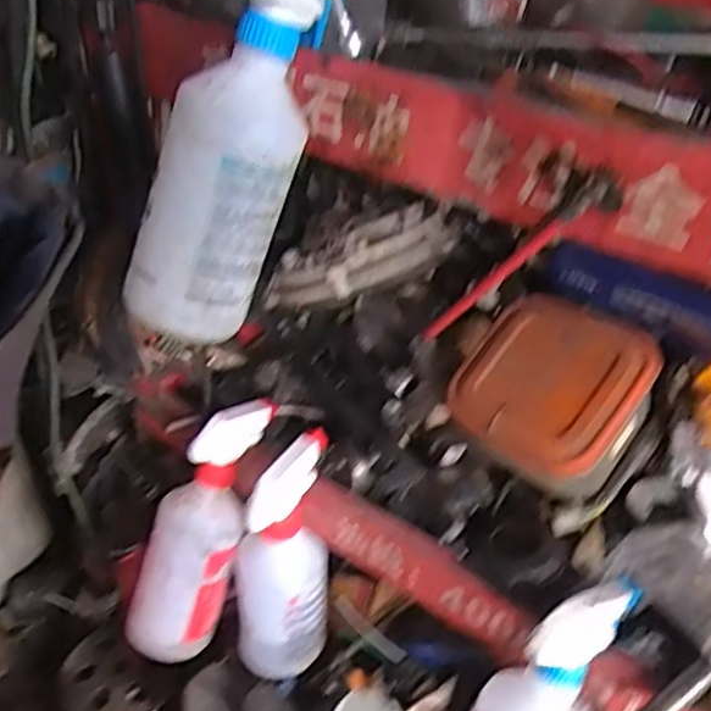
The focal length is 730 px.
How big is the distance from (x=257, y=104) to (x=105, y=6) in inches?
5.70

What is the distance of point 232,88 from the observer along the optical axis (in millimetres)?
358

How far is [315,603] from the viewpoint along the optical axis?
2.003ft

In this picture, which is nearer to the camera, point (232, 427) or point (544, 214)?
point (544, 214)

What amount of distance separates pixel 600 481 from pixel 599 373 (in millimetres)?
89

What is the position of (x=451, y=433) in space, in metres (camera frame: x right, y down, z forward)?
(0.071, 0.058, 0.542)

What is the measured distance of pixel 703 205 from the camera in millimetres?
308

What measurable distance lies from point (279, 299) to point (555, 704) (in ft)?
1.345

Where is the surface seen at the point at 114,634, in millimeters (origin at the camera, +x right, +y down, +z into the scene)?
(-277, 320, 831)

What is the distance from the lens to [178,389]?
0.686m

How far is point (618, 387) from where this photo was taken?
1.570 ft

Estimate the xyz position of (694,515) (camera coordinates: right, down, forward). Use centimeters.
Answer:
(22.6, 10.6, 49.8)

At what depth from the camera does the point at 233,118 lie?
1.168ft

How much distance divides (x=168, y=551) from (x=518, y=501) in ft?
0.930

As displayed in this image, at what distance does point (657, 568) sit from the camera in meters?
0.487

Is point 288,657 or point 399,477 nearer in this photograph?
point 399,477

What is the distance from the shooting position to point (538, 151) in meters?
0.337

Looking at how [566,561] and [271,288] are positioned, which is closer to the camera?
[566,561]

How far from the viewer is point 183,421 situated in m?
0.621

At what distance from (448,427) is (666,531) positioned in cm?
15.9

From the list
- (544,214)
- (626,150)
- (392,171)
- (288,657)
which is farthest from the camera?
(288,657)

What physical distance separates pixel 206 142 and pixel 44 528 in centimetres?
79.3

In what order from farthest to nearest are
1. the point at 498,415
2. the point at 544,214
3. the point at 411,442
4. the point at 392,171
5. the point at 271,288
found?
the point at 271,288 → the point at 411,442 → the point at 498,415 → the point at 392,171 → the point at 544,214
